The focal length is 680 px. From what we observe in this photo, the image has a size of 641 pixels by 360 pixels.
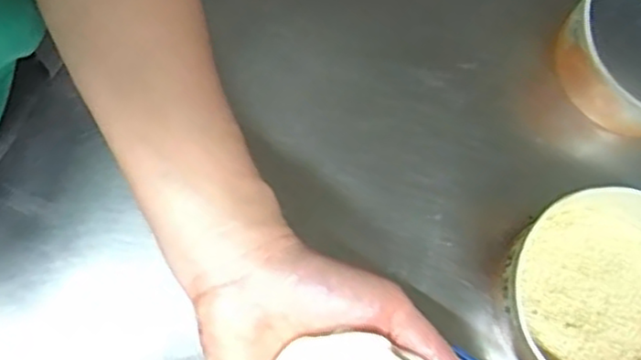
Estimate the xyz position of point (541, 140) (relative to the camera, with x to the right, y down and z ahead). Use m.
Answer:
(0.162, -0.030, 0.509)

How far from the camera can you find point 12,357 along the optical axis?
1.451 ft

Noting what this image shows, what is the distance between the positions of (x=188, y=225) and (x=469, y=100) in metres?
0.277

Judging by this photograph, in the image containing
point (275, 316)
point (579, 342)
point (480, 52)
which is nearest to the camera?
point (275, 316)

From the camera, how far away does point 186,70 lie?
1.031 feet

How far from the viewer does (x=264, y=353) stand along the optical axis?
1.007 feet

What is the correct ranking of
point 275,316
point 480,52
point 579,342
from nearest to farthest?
point 275,316, point 579,342, point 480,52

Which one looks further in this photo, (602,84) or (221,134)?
(602,84)

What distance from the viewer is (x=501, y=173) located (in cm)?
50.1

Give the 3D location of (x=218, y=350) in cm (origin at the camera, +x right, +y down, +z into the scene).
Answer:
(-4.5, 7.4, 30.3)

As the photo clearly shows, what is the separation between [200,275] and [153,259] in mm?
178

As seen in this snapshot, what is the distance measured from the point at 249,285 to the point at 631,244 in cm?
29.0

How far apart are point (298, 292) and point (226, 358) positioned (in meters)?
0.043

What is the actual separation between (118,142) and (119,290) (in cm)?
18.4

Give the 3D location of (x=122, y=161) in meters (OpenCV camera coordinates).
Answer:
(-0.092, -0.009, 0.313)

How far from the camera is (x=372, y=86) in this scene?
504 mm

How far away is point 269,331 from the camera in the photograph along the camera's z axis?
305 mm

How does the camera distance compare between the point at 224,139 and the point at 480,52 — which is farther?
the point at 480,52

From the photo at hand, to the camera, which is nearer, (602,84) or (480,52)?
(602,84)

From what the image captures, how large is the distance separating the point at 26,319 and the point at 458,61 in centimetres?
35.6

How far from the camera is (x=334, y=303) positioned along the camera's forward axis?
0.986ft

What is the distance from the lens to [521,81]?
1.679 feet

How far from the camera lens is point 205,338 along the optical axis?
30.5cm
